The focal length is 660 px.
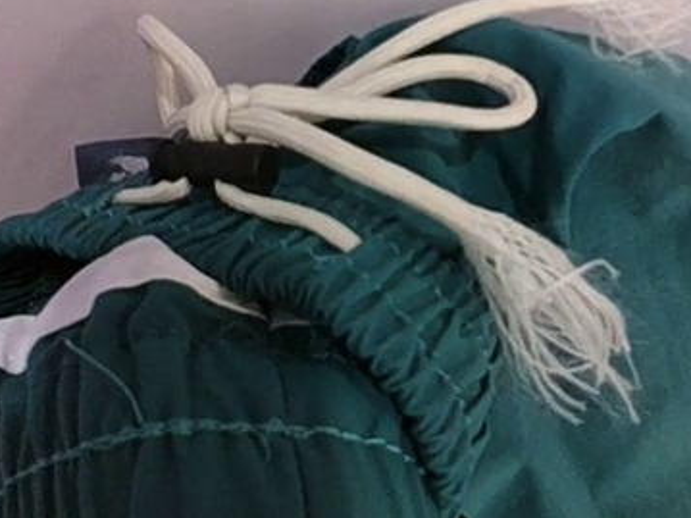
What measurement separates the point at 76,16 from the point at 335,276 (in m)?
0.088

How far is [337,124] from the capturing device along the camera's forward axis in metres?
0.130

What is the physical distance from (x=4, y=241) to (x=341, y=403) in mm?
70

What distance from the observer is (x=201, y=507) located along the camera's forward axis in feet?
0.260

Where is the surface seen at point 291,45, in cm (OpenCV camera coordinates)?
(-1.4, -5.3, 15.6)

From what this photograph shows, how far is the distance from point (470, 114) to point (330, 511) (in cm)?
8.4

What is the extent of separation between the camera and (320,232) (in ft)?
0.363

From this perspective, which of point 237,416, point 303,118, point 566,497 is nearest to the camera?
point 237,416

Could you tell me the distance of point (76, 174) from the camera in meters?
0.198

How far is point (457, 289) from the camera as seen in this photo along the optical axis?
0.377 feet

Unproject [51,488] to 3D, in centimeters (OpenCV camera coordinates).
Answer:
(-4.3, 3.4, 8.6)

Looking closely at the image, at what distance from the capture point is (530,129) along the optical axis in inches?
5.49

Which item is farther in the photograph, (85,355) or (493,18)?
(493,18)

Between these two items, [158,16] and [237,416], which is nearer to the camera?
[237,416]

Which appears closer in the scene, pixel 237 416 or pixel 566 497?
pixel 237 416

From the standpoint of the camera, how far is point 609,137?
0.450 feet

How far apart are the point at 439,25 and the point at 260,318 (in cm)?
7.6

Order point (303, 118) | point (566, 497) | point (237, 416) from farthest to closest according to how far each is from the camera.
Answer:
point (566, 497) → point (303, 118) → point (237, 416)

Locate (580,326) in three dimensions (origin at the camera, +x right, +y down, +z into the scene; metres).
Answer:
(0.051, 0.015, 0.137)

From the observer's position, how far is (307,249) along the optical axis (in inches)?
4.24

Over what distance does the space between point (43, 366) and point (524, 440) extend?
0.102 metres

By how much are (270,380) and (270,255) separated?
0.022 meters

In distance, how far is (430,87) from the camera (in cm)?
14.0
